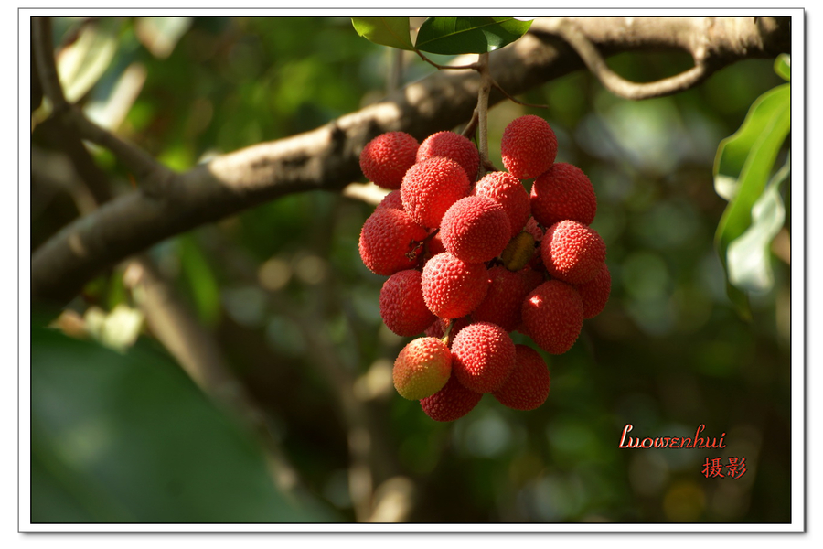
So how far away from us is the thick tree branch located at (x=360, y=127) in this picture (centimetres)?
The camera is 64.0 cm from the thick tree branch located at (x=360, y=127).

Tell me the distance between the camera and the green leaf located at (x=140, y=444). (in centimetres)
The camera is 34.4 cm from the green leaf located at (x=140, y=444).

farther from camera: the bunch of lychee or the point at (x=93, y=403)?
The bunch of lychee, by depth.

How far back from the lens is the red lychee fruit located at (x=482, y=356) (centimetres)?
That's 45.0 cm.

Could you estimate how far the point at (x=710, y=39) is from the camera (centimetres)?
Close to 57.8 cm.

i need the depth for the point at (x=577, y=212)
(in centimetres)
Looks like 47.0 cm.

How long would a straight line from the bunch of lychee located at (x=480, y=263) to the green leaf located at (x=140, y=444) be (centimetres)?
Approximately 17.0 cm.

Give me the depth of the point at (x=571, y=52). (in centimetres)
About 62.8 cm.

